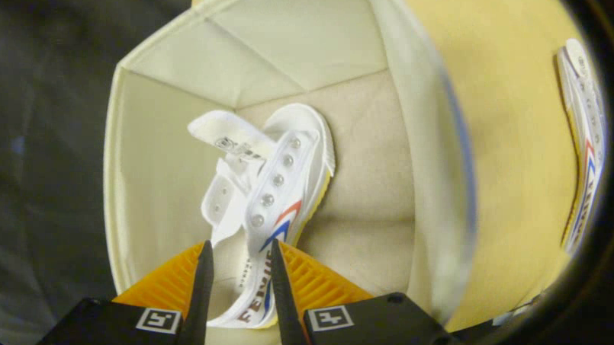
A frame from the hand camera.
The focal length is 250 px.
Query: Which one is less deep in the scene, point (389, 206) or the matt cream fabric storage box seen at (178, 119)? Write "None" for anything that's not in the picture.
Result: the matt cream fabric storage box seen at (178, 119)
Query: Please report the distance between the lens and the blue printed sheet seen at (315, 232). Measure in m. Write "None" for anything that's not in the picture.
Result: None
Query: Can you see an open box? Reply YES or NO.
Result: YES
